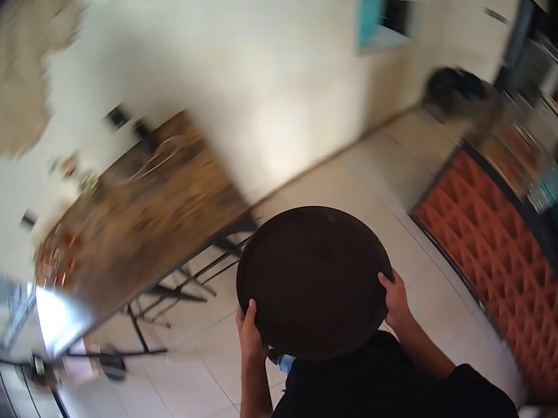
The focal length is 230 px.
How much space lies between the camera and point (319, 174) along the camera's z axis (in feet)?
6.244

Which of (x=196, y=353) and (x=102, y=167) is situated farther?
(x=196, y=353)

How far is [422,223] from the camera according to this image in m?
1.453

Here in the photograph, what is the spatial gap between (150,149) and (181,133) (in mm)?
142

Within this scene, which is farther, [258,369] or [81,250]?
[81,250]

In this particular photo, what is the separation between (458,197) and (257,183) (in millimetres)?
1358

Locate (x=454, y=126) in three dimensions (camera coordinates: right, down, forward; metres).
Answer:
(1.753, -0.850, 1.694)

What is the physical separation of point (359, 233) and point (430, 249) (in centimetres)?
128.6

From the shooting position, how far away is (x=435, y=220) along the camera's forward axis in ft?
4.344

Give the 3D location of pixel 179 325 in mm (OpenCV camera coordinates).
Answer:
(-763, 877, 1461)

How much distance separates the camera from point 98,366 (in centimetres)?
116.8

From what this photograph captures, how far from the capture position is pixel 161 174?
699mm

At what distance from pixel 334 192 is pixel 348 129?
0.547 metres

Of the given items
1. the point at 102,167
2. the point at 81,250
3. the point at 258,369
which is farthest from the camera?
the point at 102,167

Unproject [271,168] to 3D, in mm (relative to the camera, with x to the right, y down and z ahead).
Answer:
(-56, -283, 1580)

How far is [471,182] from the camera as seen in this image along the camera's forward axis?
2.968ft

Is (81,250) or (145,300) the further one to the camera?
(145,300)

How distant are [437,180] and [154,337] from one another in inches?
87.51

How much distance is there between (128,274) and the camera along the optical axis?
0.575m

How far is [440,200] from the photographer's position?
3.950 feet

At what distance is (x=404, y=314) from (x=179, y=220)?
24.44 inches

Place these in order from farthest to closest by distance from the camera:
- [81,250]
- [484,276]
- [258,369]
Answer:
1. [484,276]
2. [81,250]
3. [258,369]

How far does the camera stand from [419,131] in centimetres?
196.0
